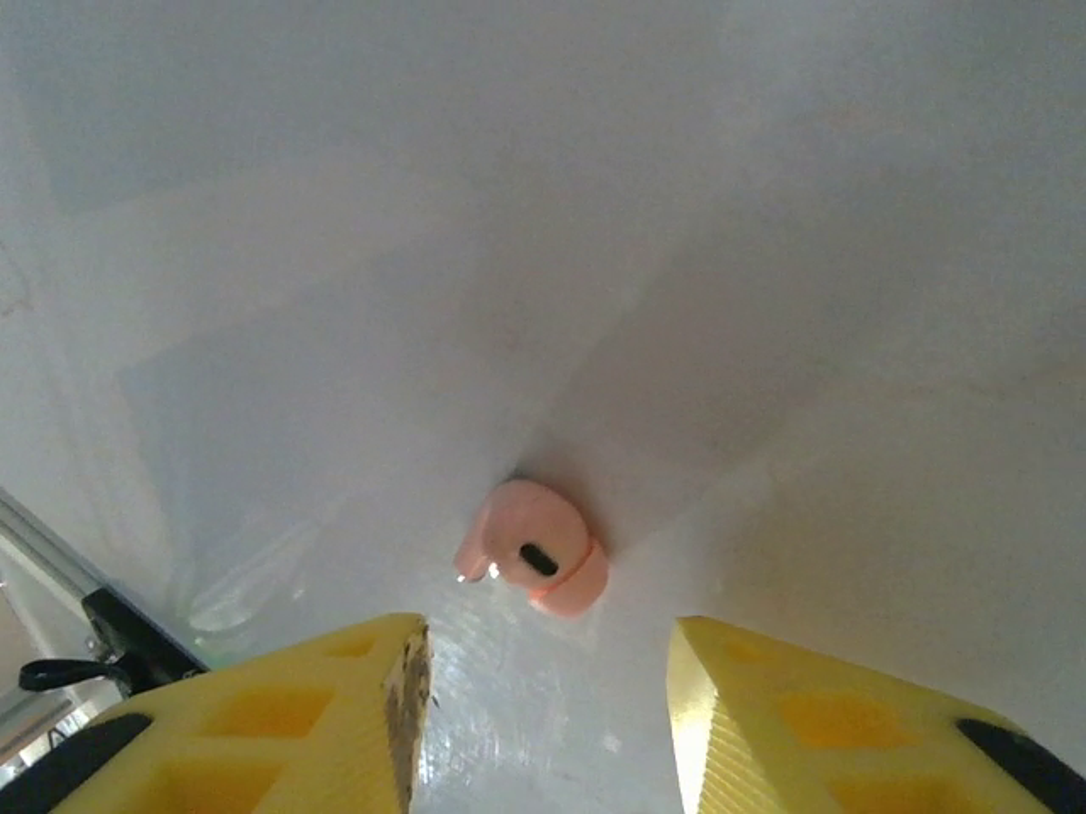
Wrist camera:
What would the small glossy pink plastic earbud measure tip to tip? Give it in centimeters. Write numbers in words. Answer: two centimetres
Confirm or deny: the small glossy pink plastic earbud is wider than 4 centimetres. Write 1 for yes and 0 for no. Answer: 0
